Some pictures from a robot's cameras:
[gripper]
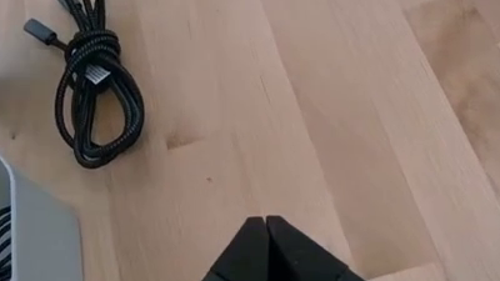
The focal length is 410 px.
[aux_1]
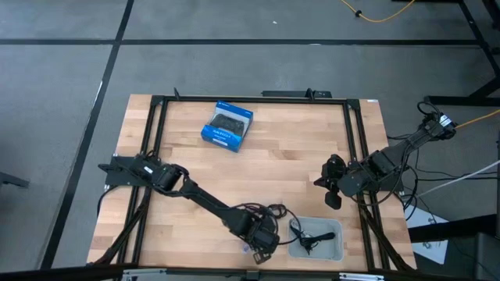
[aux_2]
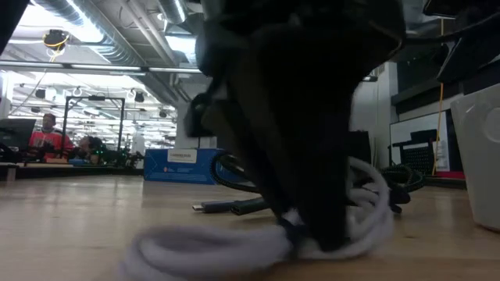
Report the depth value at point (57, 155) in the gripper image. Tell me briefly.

Approximately 28.3 cm.

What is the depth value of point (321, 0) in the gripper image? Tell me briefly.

It's about 31.6 cm away.

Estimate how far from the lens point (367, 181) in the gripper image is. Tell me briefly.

That's 25.9 cm.

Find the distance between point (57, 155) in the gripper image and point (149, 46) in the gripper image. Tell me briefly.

Estimated: 10.6 cm.

